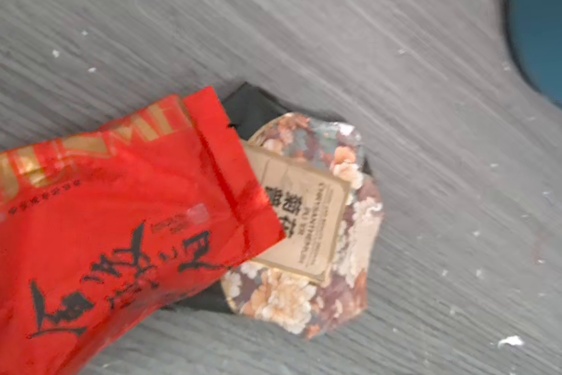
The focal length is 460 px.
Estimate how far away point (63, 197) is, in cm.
11.7
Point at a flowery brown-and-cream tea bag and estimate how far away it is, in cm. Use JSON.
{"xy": [306, 234], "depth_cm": 16.7}
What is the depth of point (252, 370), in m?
0.161
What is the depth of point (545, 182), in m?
0.243
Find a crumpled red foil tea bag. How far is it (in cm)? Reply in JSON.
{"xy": [79, 265], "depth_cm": 11.4}
